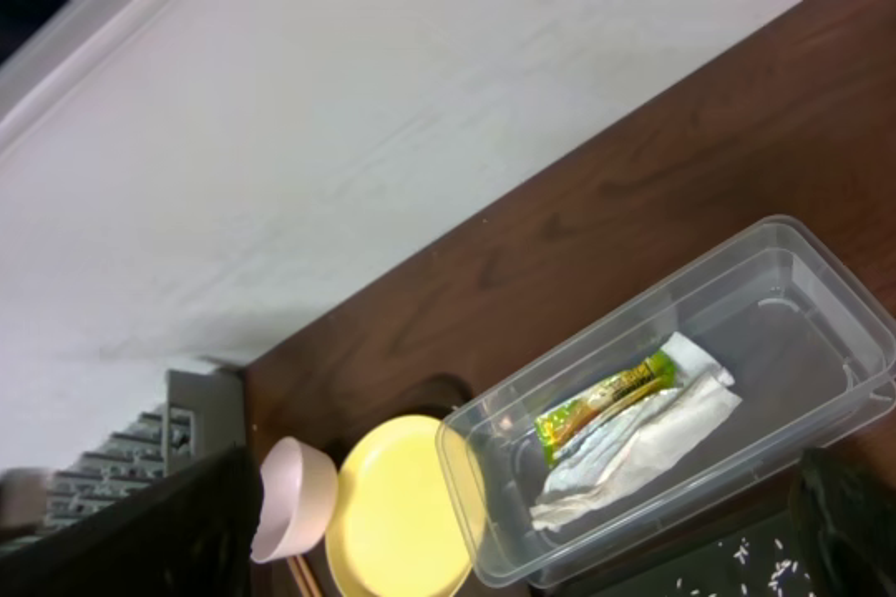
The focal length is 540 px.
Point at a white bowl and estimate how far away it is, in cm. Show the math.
Location: (297, 471)
Endpoints: (289, 554), (303, 442)
Size in pixels = √((303 − 289)² + (554 − 442)²) = 113 px
True size ≈ 10.5 cm
Distance from the camera = focal length × true size ÷ size in pixels = 540 × 10.5 ÷ 113 = 50.2 cm
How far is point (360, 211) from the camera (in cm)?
58.6
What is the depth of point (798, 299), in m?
0.431
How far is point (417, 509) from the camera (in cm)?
52.4
